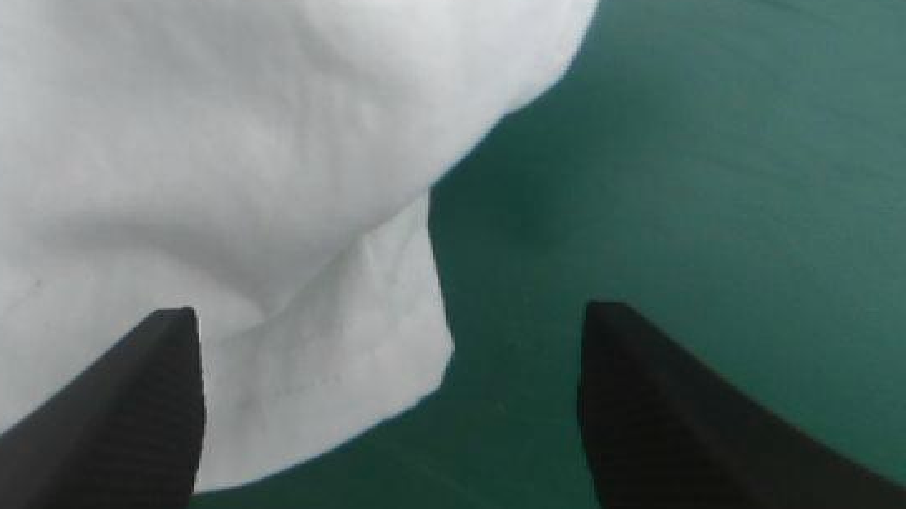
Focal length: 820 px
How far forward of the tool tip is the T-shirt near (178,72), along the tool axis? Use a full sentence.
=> Moving straight along its axis, the tool tip reaches the level of the T-shirt near (178,72) after 0.021 m.
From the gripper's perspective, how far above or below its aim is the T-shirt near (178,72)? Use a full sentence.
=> Viewed through the wrist-mounted camera, the T-shirt near (178,72) is displaced vertically from the gripper's boresight by 0.039 m up.
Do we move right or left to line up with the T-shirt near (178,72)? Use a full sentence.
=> With respect to the fingers, the T-shirt near (178,72) is located on the left.
